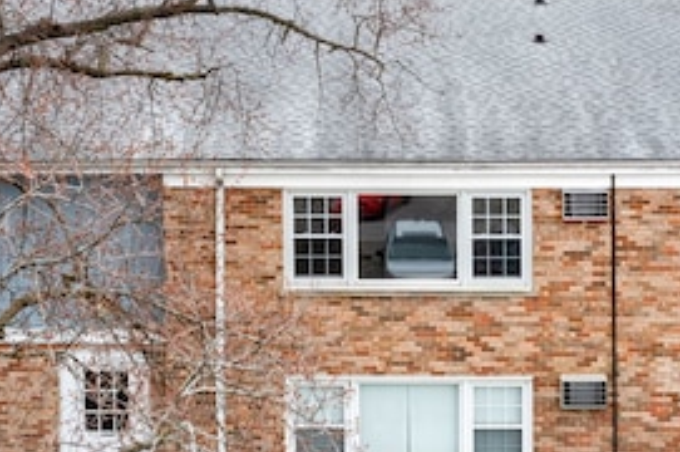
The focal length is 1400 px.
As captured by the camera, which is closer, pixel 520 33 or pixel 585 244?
pixel 585 244

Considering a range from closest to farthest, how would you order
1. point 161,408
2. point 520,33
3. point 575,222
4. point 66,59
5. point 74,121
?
point 161,408 < point 66,59 < point 74,121 < point 575,222 < point 520,33

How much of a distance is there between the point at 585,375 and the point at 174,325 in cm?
822

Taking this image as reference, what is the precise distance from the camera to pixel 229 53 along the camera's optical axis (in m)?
18.2

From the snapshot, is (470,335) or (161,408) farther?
(470,335)

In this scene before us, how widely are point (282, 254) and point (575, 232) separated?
11.2 ft

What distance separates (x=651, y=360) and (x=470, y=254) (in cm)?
245

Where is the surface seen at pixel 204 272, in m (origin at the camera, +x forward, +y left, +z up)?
(16.31, 1.59, -0.54)

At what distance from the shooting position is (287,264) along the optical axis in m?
16.4

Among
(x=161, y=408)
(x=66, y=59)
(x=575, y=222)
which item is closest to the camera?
(x=161, y=408)

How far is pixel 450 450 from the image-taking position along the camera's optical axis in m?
16.7

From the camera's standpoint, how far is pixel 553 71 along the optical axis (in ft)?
59.9

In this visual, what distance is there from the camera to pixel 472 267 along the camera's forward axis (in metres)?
16.5

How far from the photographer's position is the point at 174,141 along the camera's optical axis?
621 inches

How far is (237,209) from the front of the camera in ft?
53.5

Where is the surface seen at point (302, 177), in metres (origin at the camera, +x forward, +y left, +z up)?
(16.23, 0.44, 0.56)

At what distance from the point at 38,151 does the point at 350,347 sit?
561cm

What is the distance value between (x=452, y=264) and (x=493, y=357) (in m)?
1.19

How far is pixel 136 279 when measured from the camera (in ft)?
32.3

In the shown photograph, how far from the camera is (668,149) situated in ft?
53.9

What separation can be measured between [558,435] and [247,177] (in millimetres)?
4745

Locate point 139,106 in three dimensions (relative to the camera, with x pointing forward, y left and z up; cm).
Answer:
(1425, 204, 121)

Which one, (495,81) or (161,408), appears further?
(495,81)
